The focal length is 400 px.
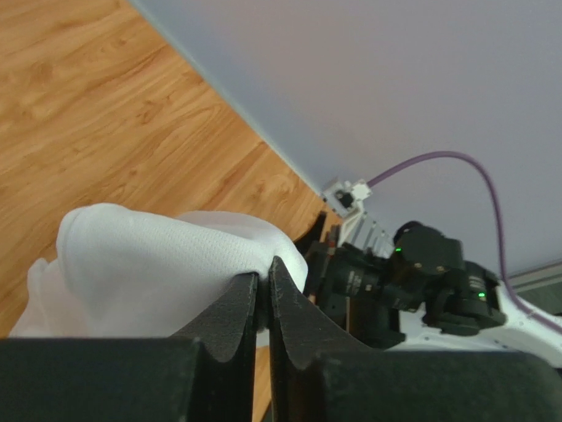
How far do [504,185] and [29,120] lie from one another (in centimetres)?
75.4

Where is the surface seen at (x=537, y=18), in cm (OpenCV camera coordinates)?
(33.5, -25.1, 53.0)

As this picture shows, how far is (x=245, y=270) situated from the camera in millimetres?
128

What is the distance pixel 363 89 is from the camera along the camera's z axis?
692 mm

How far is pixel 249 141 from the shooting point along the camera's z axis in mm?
760

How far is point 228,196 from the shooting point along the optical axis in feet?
2.224

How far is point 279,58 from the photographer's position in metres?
0.718

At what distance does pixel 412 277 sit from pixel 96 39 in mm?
604

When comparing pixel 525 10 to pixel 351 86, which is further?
pixel 351 86

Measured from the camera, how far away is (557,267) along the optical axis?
2.463 ft

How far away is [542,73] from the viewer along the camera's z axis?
1.863 ft

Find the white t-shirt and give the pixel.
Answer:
(143,254)

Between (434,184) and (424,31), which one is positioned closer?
(424,31)

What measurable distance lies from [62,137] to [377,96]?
1.640ft

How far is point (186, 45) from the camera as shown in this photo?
76.6 centimetres

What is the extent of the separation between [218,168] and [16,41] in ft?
1.141

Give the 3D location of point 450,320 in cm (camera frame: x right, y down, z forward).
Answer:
(18.7, 12.1, 44.8)

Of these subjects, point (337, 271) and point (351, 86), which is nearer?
point (337, 271)
